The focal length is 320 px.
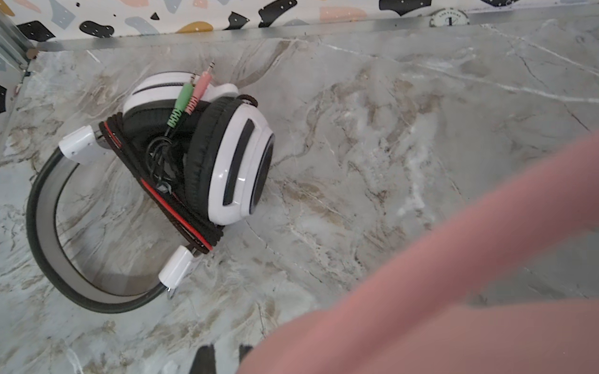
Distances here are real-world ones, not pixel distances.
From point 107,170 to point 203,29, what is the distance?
0.221 meters

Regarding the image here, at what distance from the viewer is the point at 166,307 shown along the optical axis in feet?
0.902

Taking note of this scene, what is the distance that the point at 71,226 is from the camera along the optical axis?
29.7cm

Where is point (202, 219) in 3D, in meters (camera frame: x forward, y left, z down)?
(0.246, 0.078, 0.025)

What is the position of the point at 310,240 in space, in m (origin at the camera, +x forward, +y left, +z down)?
(0.302, -0.007, 0.046)

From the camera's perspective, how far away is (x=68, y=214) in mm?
301

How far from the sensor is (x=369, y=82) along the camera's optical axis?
1.197ft

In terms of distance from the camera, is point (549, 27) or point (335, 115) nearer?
point (335, 115)

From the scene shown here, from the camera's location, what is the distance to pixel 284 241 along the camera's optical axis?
301 millimetres

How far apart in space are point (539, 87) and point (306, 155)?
9.05 inches

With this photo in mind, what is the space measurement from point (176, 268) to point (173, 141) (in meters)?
0.094

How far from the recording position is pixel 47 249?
0.822 feet

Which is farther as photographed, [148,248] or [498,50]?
[498,50]

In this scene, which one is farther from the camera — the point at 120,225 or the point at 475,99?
the point at 475,99

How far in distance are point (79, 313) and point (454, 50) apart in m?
0.455

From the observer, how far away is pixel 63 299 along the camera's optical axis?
27.2 centimetres

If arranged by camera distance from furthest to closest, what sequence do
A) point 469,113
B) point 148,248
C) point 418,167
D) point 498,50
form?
point 498,50
point 469,113
point 418,167
point 148,248

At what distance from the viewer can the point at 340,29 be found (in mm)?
398

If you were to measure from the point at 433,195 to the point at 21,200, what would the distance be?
0.428 metres

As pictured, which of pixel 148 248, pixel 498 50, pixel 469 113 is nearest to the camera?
pixel 148 248

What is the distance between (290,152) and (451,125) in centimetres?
15.5

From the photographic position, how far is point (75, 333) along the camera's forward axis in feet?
0.860

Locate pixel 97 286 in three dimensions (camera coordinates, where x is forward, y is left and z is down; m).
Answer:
(0.278, 0.196, 0.091)
